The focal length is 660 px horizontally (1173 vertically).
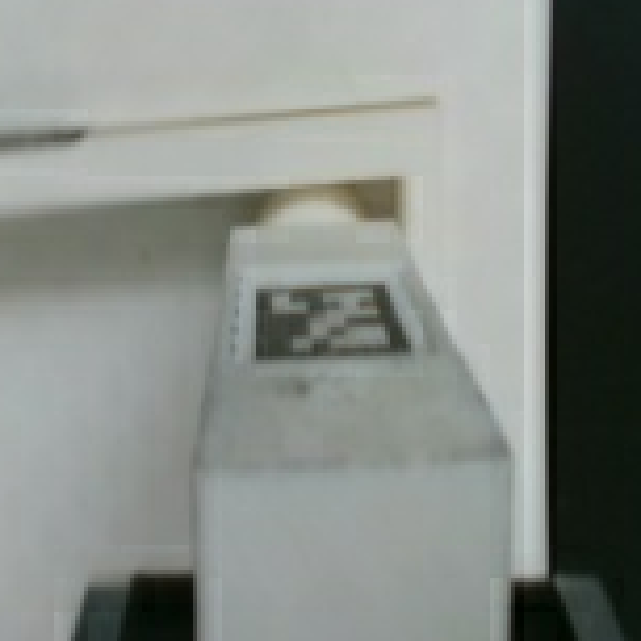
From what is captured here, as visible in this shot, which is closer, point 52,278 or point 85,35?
point 85,35

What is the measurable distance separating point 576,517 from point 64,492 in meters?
0.127

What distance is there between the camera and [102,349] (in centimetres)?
15.7

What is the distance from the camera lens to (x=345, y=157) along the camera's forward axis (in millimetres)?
126

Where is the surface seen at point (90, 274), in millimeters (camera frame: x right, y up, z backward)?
(-54, 6, -154)

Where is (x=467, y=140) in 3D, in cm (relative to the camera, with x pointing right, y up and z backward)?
(2.8, 1.9, -12.6)

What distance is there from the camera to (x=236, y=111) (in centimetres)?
12.5

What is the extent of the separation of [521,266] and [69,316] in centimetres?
10.2

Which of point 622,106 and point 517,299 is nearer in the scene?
point 517,299

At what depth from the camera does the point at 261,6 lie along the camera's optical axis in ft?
0.399

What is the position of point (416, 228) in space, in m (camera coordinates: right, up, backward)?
(0.019, 0.010, -0.128)

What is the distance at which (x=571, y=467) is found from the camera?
16.7 cm

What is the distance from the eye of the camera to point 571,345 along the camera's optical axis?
6.38 inches

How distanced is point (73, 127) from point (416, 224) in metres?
0.067

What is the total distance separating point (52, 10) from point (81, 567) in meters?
0.081

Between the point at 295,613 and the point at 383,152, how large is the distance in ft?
0.233

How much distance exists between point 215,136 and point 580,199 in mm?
86

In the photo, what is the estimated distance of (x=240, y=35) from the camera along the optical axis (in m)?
0.122

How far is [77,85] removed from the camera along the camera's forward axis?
12.4cm

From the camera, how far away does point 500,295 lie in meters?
0.130

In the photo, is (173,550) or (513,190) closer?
(513,190)
